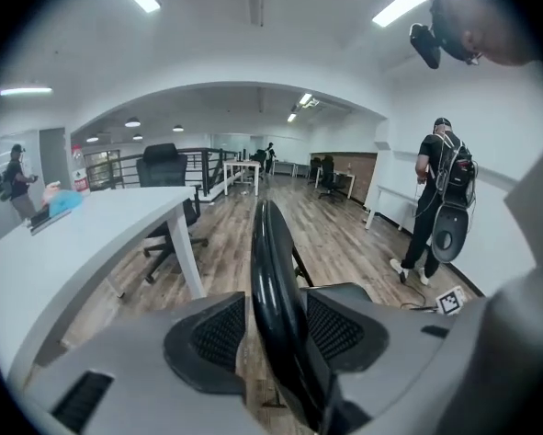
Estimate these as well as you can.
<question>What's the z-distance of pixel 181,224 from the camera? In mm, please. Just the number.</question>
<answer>466</answer>
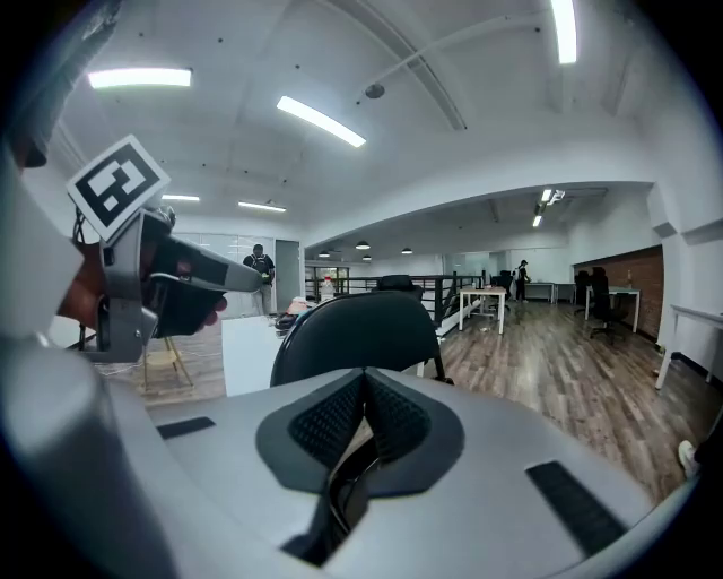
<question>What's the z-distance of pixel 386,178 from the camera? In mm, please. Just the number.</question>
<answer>3243</answer>
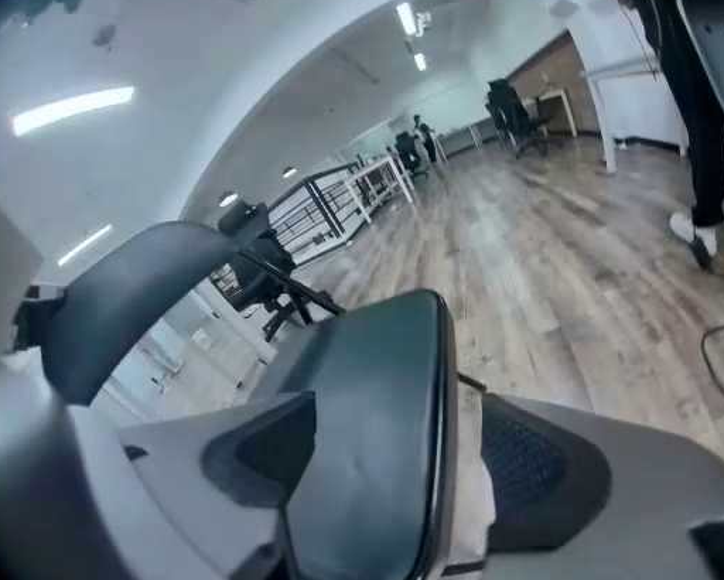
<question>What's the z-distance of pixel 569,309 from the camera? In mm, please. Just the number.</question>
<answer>510</answer>
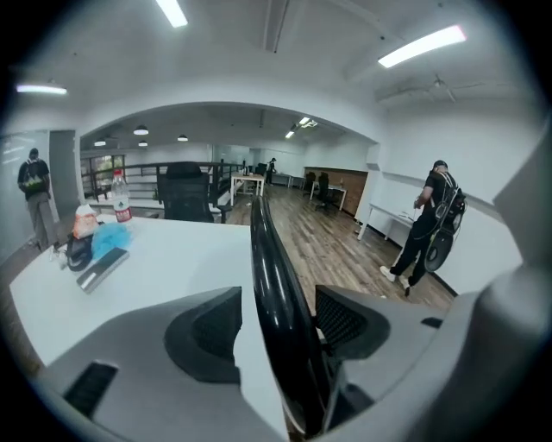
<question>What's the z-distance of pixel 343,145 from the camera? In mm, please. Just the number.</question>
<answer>4081</answer>
